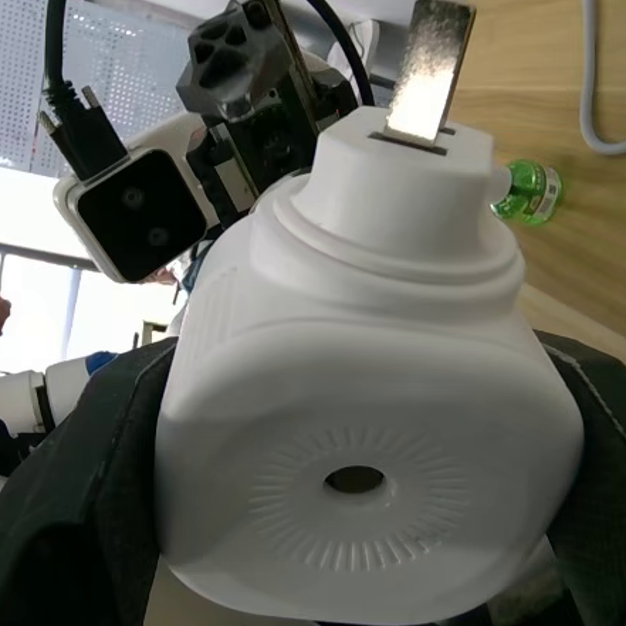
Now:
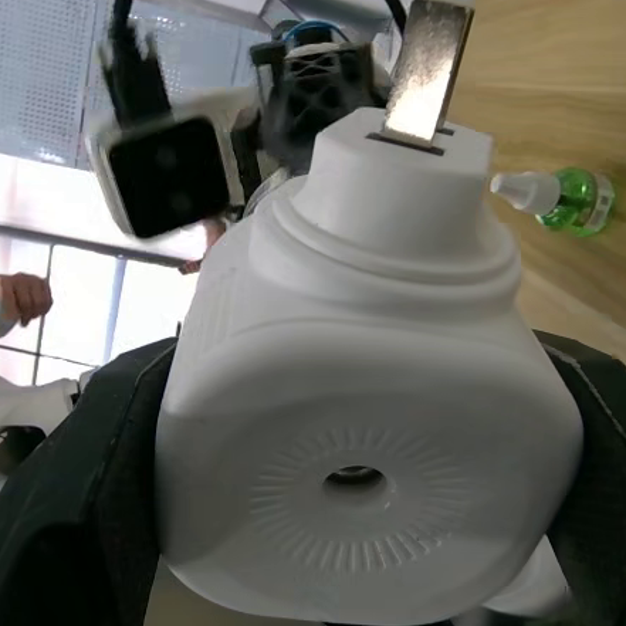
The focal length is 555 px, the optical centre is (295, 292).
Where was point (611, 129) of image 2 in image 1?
[557, 124]
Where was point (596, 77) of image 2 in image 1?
[543, 76]
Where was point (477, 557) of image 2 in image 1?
on the gripper
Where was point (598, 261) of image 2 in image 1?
[547, 248]
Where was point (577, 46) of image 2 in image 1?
[524, 48]
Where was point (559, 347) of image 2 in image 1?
on the gripper
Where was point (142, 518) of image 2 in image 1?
on the gripper
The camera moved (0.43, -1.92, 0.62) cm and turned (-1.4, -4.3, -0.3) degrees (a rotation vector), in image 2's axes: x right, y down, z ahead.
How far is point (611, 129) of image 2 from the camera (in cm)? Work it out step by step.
Match in image 1: (557, 124)
Lens distortion: small
Corrected for the turn = (557, 124) rotated by (1.4, 4.3, 0.3) degrees = (613, 104)
Disparity in y = 104 - 129 = -25 px
Pixels from centre = 104 - 292 = -188 px
Depth = (focal length * move down - pixels from centre * move ahead) / disparity = (555 * (-1.92) - (-188) * 0.62) / (-25) = (-1065.6 - (-116.56)) / (-25) = -949.04 / (-25) = 38.0 cm
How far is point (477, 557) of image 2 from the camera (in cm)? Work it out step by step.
Match in image 1: it moves with the camera, so can't triangulate
Depth by eye ~ 8.3 cm
